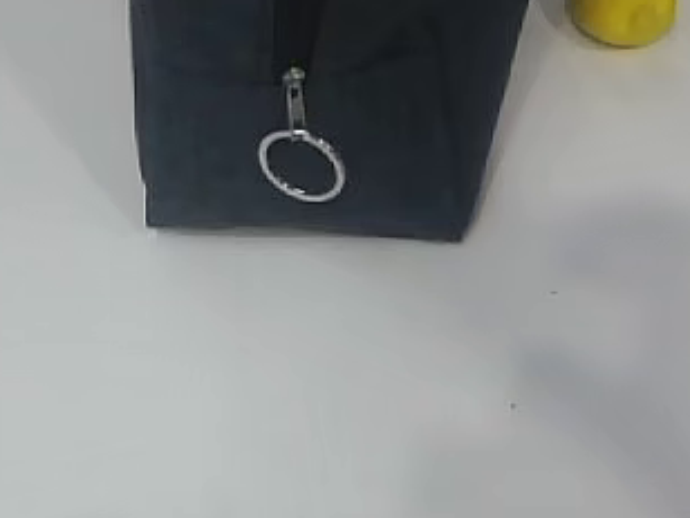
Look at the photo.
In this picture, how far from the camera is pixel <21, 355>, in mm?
426 millimeters
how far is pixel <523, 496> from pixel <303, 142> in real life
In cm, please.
14.9 centimeters
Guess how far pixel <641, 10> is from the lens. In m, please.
0.517 meters
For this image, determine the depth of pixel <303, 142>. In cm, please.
40.3 centimeters
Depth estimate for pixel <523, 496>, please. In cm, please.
38.0 centimeters
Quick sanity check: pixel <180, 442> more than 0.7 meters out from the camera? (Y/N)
N
